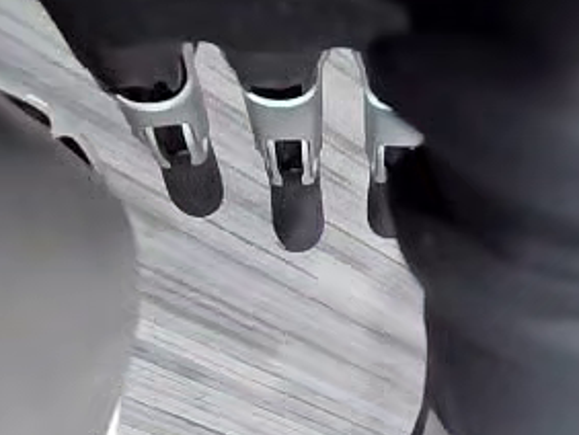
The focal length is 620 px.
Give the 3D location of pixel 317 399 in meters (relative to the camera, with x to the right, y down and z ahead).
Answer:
(0.026, 0.174, 0.576)

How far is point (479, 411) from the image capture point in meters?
0.087

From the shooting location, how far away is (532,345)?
2.87 inches

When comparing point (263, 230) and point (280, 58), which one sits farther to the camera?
point (263, 230)

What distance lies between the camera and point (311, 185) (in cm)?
20.6

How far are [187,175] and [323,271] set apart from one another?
409 mm

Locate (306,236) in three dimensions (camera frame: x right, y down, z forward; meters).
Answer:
(0.007, 0.008, 0.231)

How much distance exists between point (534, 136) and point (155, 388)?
518 millimetres

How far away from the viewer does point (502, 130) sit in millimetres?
65

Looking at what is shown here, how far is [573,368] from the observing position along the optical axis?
7.2cm

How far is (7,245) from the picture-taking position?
158 mm

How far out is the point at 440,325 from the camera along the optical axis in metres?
0.083

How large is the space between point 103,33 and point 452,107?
6.1cm

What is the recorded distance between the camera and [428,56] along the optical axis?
2.84 inches

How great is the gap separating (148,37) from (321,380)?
509mm

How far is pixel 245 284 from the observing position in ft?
1.873

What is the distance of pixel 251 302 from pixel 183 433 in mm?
130

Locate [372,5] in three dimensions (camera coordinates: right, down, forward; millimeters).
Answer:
(10, -25, 79)
